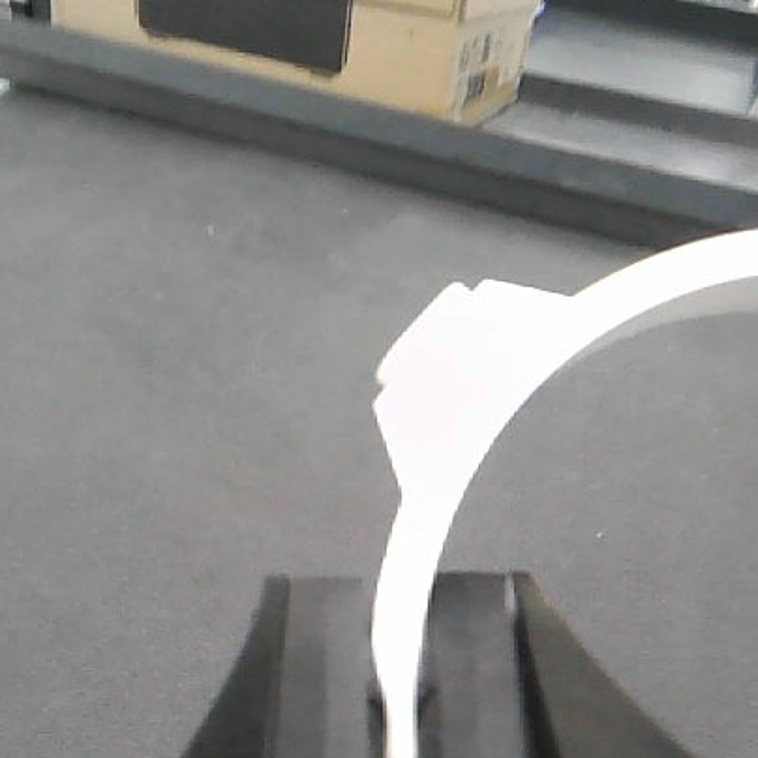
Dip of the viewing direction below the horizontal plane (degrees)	37
